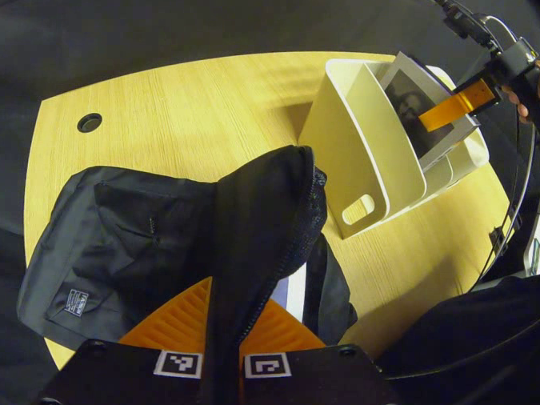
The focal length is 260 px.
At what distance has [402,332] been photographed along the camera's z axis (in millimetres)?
355

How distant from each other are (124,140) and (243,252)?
39.7 centimetres

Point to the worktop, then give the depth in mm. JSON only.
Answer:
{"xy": [190, 107], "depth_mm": 451}

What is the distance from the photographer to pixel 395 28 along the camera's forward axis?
531 millimetres

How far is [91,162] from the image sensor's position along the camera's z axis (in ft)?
1.188

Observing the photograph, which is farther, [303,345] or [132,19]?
[132,19]

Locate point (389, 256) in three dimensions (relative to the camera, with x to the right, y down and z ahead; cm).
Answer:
(21.2, 10.8, 40.7)

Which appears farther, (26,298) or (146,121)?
(146,121)

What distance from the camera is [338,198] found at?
39.2 centimetres

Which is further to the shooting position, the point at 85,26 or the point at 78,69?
the point at 78,69

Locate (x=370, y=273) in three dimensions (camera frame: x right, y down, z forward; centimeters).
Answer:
(17.0, 13.2, 38.8)

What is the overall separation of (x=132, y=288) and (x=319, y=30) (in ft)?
2.364

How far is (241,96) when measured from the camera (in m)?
0.486

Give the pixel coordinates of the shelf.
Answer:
[374, 147]

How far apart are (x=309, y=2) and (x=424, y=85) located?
33.3 centimetres

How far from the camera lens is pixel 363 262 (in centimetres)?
39.4

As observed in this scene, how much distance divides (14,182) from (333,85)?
71.7cm

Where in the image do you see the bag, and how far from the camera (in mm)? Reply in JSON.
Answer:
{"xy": [110, 252], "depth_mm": 273}

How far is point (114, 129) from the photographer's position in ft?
1.306

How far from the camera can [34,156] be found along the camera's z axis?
0.336m
